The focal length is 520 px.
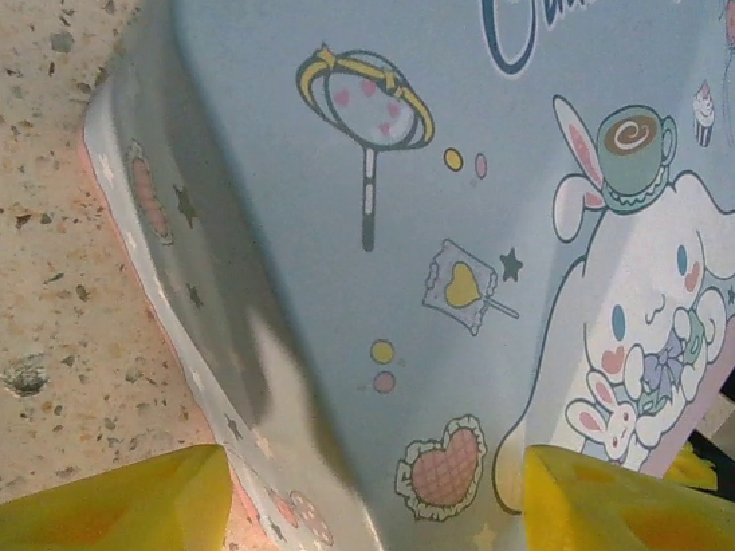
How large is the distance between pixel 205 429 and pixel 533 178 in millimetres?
99

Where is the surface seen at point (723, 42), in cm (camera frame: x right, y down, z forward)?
(9.8, -6.4, 14.3)

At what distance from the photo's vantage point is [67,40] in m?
0.11

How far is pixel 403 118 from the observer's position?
7.4cm

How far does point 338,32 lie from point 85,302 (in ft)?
0.28

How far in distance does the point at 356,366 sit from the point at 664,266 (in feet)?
0.31

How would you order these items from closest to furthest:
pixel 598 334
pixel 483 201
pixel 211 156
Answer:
pixel 211 156 < pixel 483 201 < pixel 598 334

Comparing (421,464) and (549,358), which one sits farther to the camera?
(549,358)

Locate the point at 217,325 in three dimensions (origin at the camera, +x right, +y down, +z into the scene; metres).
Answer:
(-0.025, 0.008, 0.088)

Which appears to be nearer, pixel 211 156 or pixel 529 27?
pixel 211 156

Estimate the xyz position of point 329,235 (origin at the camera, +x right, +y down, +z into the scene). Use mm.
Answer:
(-5, -5, 68)

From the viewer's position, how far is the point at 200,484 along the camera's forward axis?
0.261ft

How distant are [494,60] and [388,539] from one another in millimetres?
77

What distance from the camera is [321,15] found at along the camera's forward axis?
0.07 metres

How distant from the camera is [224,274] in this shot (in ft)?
0.25

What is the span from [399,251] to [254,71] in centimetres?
3.0

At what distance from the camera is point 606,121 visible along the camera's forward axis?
10.9 cm

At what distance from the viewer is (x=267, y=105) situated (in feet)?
0.21

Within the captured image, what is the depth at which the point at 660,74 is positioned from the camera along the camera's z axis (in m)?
0.12

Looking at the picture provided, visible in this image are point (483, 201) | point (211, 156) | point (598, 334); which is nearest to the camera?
point (211, 156)

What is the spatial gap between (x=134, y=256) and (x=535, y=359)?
88 mm

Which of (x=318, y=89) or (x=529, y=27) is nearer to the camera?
(x=318, y=89)

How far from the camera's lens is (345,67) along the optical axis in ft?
0.23
